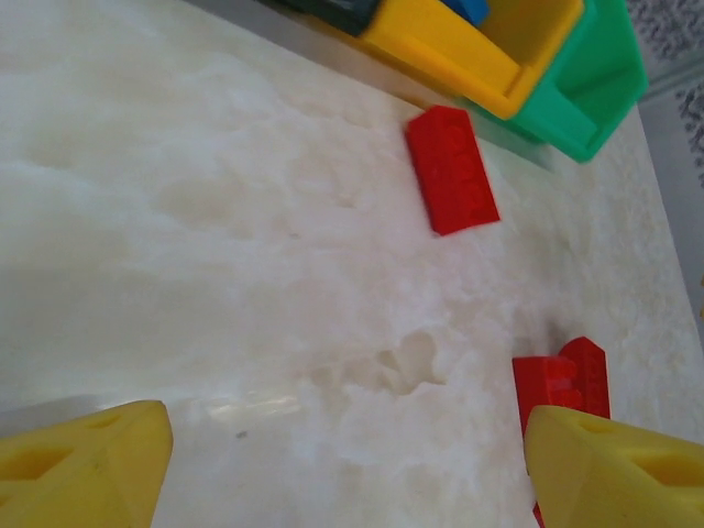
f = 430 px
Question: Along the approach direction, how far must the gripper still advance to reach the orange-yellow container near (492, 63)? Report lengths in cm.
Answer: 18

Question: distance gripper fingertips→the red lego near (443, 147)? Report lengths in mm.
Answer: 161

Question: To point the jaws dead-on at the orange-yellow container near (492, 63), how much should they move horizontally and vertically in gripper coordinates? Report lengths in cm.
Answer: 8 to the right, 7 up

